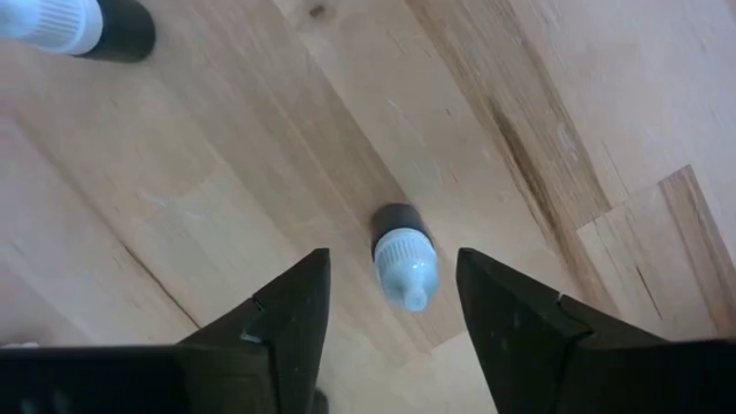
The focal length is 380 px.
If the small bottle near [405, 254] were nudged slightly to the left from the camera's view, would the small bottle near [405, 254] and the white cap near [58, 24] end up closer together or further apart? Closer together
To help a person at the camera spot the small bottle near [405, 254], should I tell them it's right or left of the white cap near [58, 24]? Right
